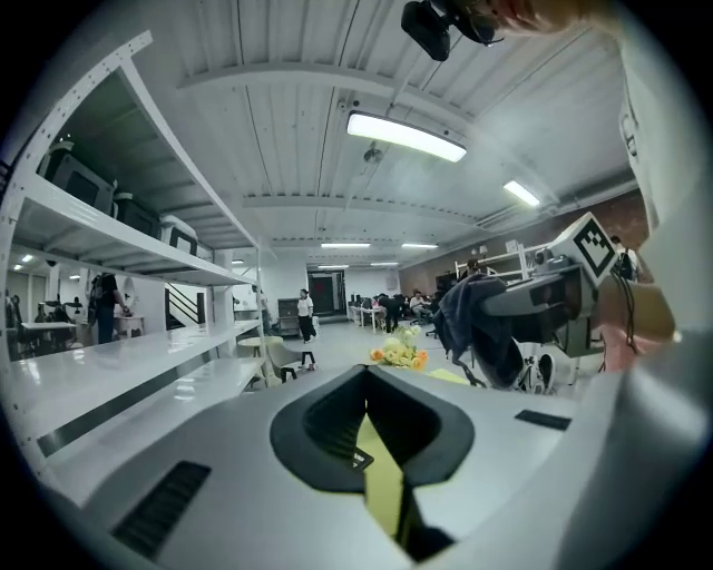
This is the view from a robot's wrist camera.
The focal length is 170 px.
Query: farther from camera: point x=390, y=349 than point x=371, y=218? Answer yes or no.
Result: no
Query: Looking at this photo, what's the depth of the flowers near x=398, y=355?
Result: 1.8 feet.
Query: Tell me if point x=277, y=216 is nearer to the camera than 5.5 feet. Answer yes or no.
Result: no
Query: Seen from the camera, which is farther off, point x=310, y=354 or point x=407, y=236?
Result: Point x=407, y=236 is farther.
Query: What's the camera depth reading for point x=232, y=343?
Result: 5.6 feet, roughly.
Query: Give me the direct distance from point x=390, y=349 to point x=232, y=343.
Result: 6.8 feet
